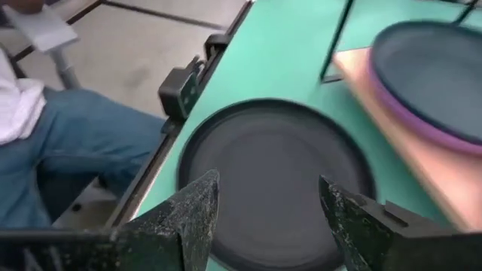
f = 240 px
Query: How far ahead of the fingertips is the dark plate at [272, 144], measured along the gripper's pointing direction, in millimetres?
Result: 167 mm
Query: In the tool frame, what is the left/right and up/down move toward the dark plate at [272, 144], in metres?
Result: right 0.023 m, down 0.052 m
